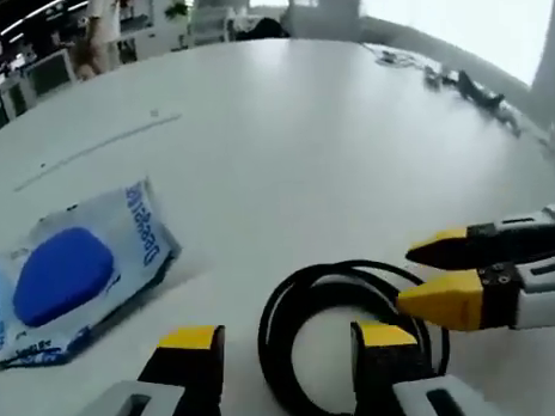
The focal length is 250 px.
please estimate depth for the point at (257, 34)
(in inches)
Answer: 78.5 inches.
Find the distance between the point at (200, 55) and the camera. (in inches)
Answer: 25.1 inches.
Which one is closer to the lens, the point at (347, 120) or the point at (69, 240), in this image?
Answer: The point at (69, 240).
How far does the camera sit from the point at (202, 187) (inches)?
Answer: 8.8 inches.
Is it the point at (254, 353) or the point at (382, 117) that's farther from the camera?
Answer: The point at (382, 117).
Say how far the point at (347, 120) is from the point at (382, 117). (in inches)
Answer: 2.8 inches.
